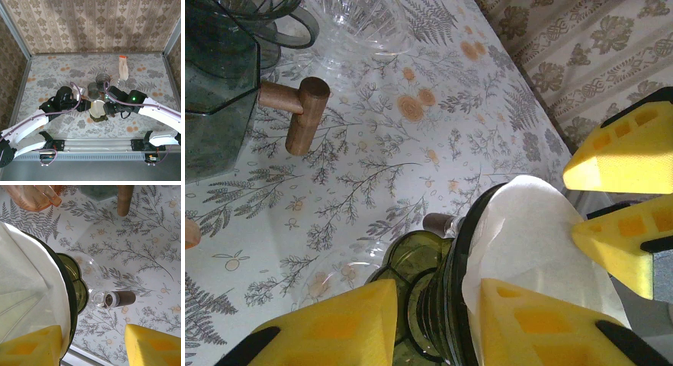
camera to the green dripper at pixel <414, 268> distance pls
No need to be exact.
about 17 cm
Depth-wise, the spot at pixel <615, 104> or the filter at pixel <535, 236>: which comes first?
the filter at pixel <535, 236>
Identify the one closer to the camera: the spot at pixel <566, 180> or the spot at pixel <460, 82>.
the spot at pixel <566, 180>
